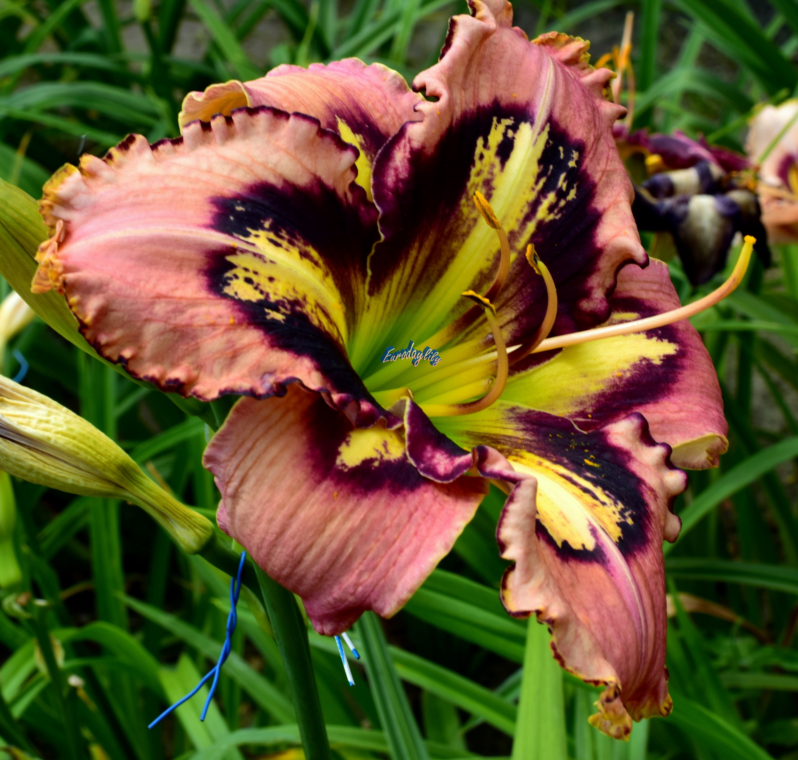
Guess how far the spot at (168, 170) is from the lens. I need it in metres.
The camera is 0.24 m from the spot at (168, 170).
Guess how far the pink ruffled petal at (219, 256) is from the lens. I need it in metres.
The camera is 0.24 m from the pink ruffled petal at (219, 256).
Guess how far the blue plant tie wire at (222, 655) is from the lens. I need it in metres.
The camera is 0.27 m from the blue plant tie wire at (222, 655).
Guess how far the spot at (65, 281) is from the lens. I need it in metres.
The camera is 0.22 m from the spot at (65, 281).
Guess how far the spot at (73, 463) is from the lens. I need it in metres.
The camera is 0.26 m from the spot at (73, 463).
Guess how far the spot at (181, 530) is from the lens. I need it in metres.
The camera is 0.27 m from the spot at (181, 530).
